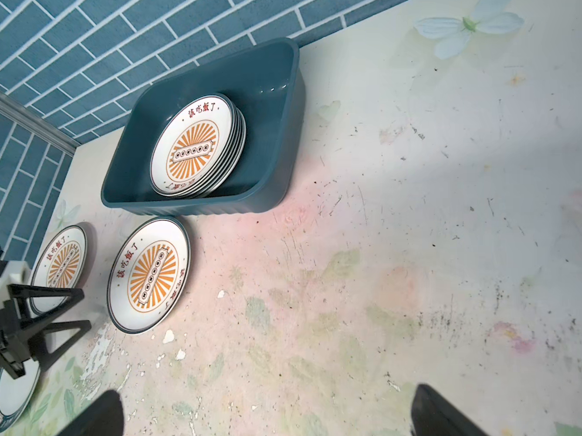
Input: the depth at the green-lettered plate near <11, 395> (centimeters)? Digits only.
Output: 48.4
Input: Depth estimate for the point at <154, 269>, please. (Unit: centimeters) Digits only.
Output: 46.1
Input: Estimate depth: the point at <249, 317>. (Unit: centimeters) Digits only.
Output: 36.2
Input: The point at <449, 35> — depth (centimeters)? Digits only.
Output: 41.3
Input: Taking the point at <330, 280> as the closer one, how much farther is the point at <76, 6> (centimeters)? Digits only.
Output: 15.4
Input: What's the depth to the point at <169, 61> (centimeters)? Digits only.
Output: 58.4
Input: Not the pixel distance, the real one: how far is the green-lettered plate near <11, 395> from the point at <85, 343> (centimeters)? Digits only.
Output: 20.5
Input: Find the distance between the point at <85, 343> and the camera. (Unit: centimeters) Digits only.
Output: 46.3
